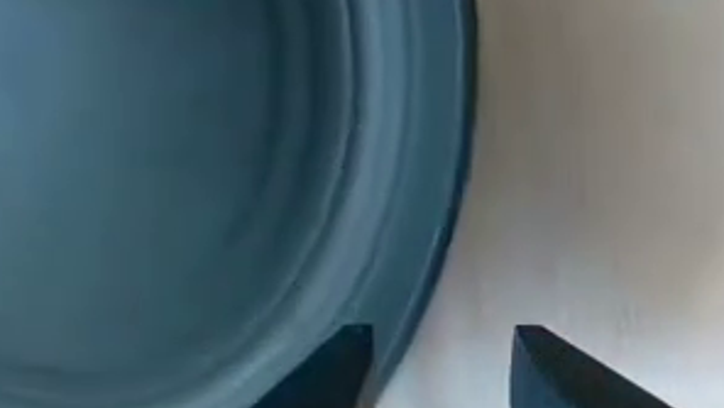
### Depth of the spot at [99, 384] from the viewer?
165 mm

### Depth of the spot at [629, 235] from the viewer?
136 mm

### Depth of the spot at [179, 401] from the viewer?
158 mm

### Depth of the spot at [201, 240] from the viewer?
153 mm

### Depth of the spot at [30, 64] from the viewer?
162 mm

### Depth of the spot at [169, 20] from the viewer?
149 mm

